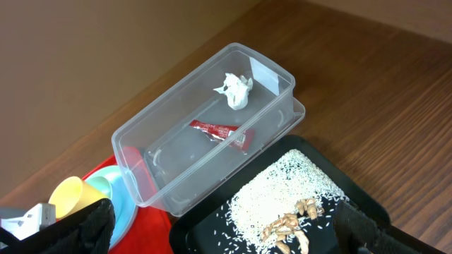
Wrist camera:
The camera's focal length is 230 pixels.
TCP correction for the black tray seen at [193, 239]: left by 5.1cm and down by 25.7cm
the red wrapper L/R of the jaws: left
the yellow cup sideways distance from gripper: left by 26.5cm
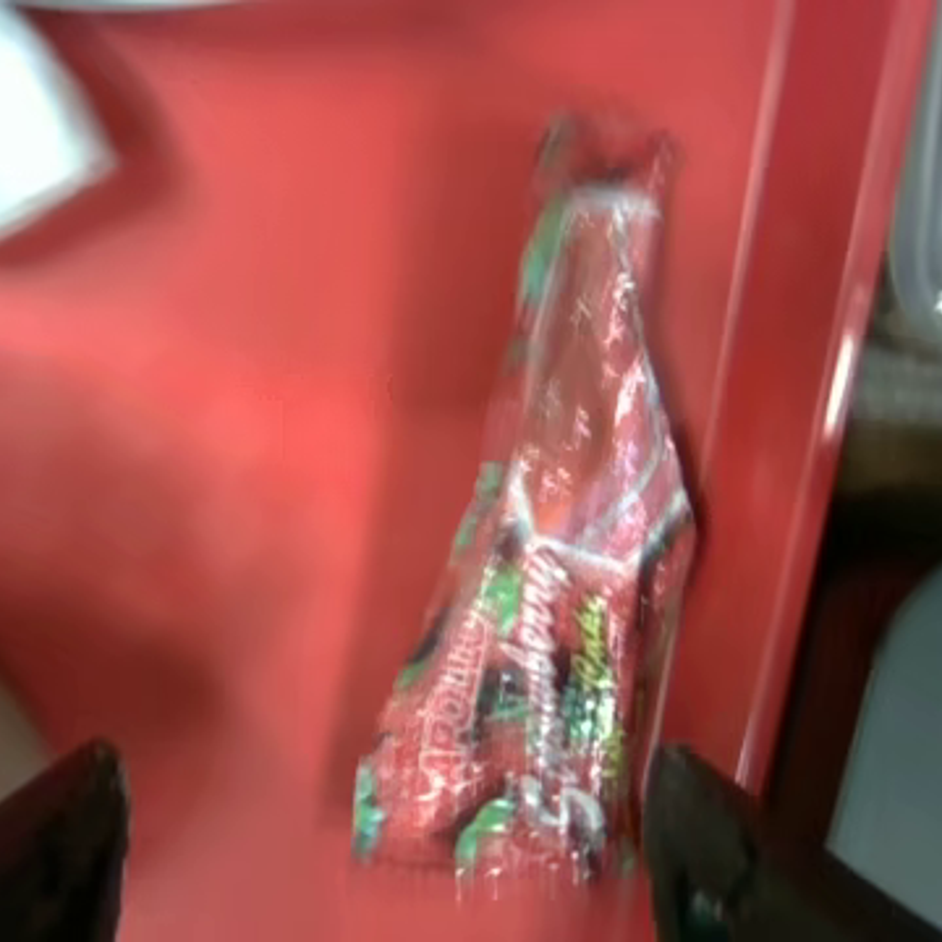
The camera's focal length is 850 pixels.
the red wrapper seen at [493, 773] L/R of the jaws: right
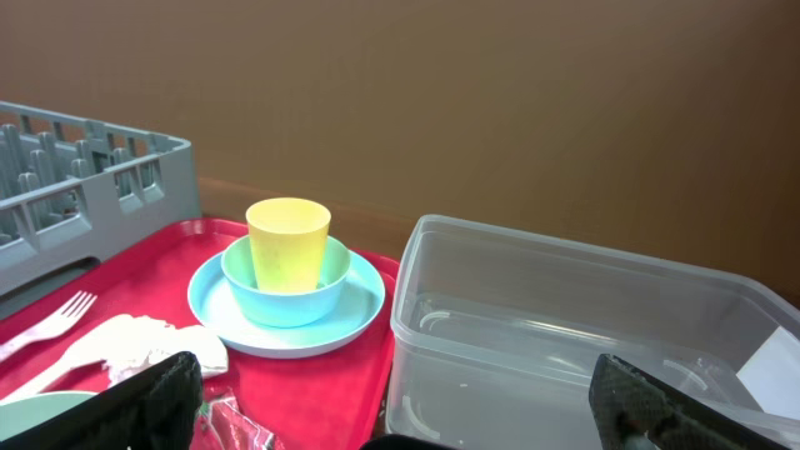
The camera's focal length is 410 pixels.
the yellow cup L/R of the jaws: left
